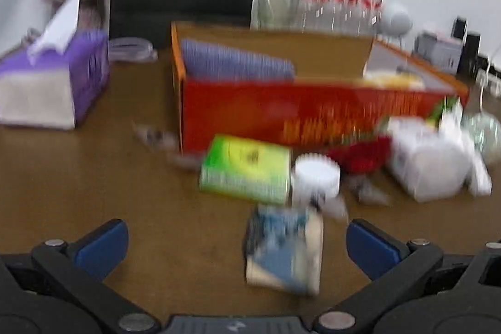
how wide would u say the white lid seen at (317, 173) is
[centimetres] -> 3.8 centimetres
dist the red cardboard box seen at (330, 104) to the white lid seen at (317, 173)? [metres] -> 0.066 metres
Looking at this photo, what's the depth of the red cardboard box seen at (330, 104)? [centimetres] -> 29.3 centimetres
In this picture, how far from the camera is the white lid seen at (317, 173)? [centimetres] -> 26.4 centimetres
